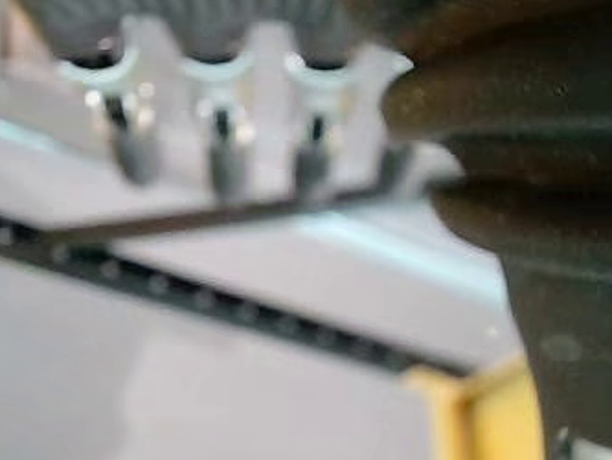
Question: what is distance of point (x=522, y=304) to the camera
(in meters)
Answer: It's 0.082 m away.

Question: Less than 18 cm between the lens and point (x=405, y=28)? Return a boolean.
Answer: True

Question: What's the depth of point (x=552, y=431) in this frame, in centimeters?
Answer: Maybe 9.3 cm.

